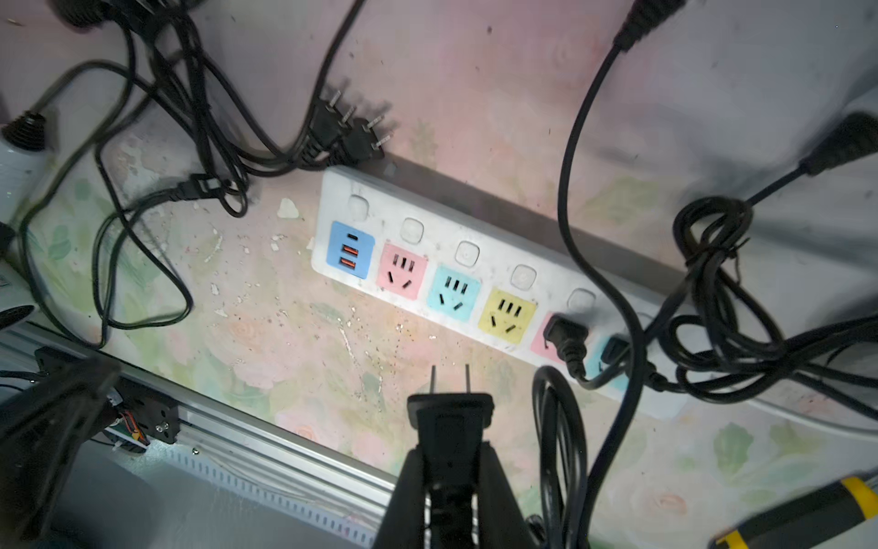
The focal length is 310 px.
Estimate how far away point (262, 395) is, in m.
0.354
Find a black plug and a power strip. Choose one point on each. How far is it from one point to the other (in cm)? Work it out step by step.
Black plug: pixel (565, 332), depth ~ 21.1 cm
Power strip: pixel (398, 246), depth ~ 22.8 cm
Offset across the image ~ 13.0 cm
Depth offset = 22.8 - 21.1 = 1.7 cm
Straight-line distance = sqrt(offset across the image**2 + depth offset**2) = sqrt(13.0**2 + 1.7**2) = 13.1 cm
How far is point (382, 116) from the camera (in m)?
0.229
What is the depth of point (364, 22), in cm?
21.1
